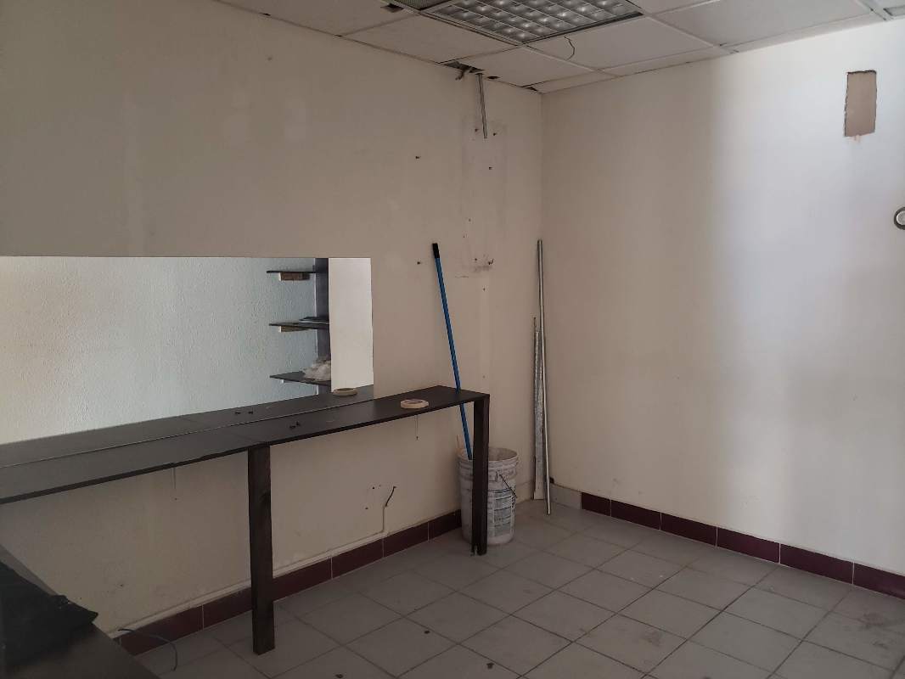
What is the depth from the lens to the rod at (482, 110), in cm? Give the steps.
Edge pixels: (479, 73), (485, 139)
Physical span across the line of sight ≈ 34.9 cm
Apparent span = √((485 − 479)² + (139 − 73)²) = 66 px
Focal length ≈ 680 px
Depth = focal length × physical span / apparent span = 680 × 34.9 / 66 = 359.6 cm
